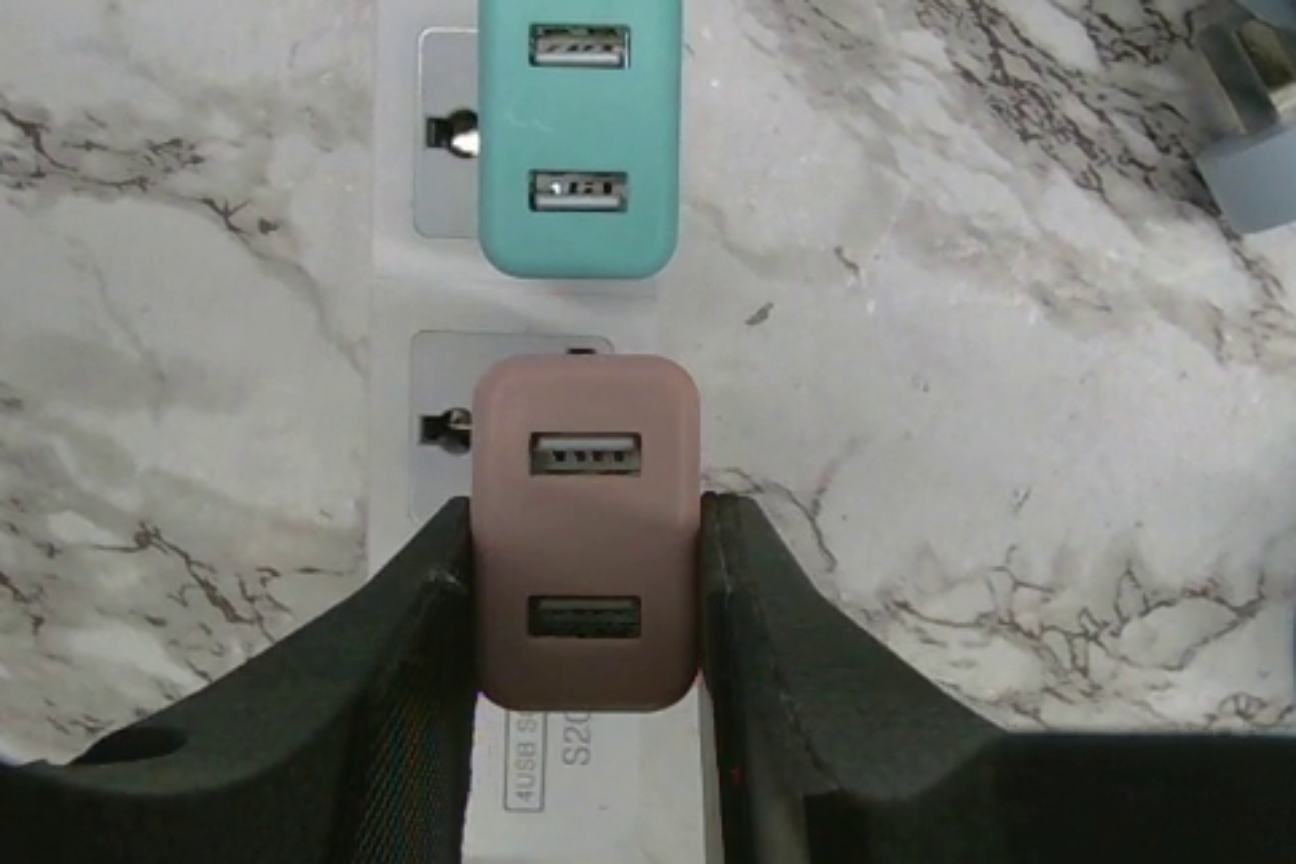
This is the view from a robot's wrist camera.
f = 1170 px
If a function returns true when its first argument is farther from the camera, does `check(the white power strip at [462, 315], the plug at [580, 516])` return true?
Yes

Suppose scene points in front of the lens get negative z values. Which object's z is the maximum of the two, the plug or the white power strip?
The plug

